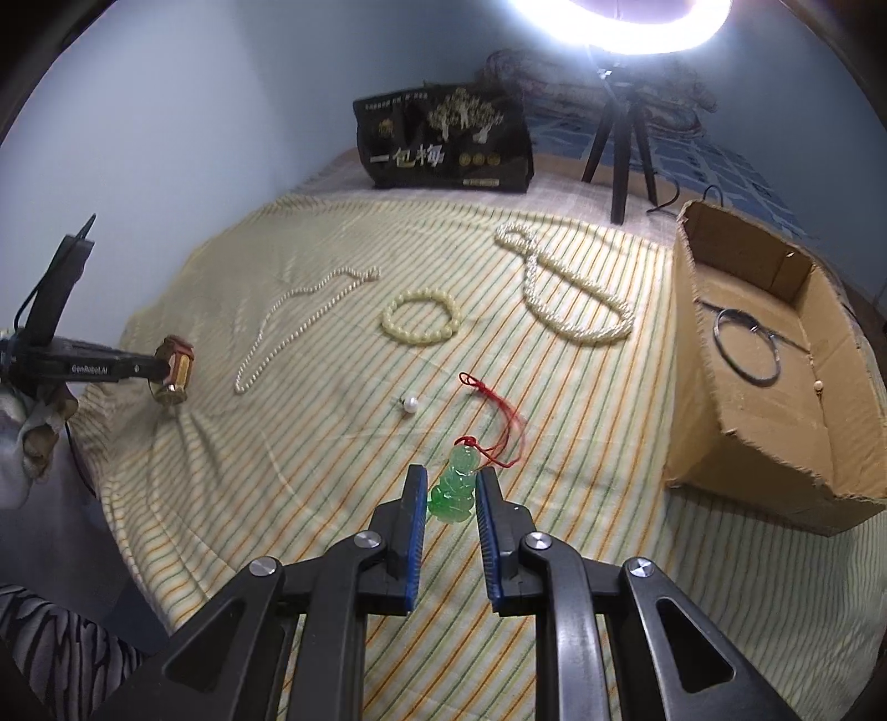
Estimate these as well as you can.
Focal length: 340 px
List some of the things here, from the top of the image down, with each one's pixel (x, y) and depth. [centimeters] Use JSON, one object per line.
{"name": "black snack bag", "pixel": [468, 135], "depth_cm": 34.3}
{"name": "pearl necklace", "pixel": [520, 238], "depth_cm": 30.3}
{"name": "pearl necklace", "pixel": [452, 327], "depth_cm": 23.6}
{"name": "pearl necklace", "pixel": [240, 387], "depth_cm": 23.7}
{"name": "white pearl earring", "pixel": [410, 404], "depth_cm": 20.0}

